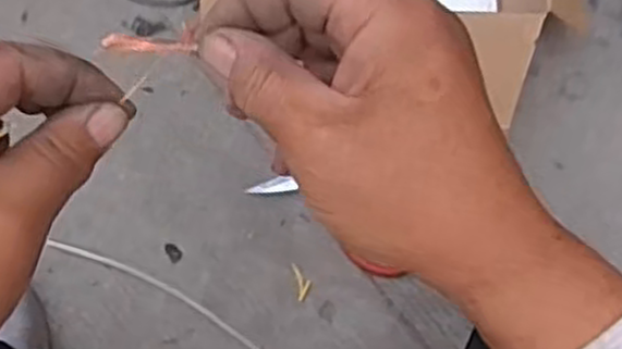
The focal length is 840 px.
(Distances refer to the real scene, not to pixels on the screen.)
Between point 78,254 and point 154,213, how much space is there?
0.265 ft

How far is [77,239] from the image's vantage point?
80.2cm

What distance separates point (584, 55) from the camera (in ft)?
2.832

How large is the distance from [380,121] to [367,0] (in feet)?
0.123

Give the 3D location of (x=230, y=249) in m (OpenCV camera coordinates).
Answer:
(-0.077, 0.072, 0.799)

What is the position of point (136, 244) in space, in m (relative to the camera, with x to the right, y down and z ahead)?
(-0.167, 0.067, 0.804)

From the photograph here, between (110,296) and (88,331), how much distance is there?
0.038m

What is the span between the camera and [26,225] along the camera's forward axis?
0.822ft

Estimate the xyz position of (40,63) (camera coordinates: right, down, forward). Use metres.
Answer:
(-0.083, -0.034, 0.261)

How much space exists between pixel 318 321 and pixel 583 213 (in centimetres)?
28.7

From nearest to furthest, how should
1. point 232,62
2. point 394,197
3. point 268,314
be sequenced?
point 394,197 → point 232,62 → point 268,314

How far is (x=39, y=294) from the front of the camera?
0.784 metres

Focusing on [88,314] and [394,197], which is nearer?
[394,197]

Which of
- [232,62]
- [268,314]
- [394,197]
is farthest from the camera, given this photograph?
[268,314]

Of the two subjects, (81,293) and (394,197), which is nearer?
(394,197)

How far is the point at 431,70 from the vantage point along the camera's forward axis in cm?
24.7

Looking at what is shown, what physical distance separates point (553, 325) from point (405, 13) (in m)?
0.101

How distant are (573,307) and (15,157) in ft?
0.571

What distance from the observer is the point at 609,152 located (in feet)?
2.783

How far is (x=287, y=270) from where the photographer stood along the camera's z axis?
792 millimetres

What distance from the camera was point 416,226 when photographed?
24.5cm

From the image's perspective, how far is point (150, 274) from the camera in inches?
31.24
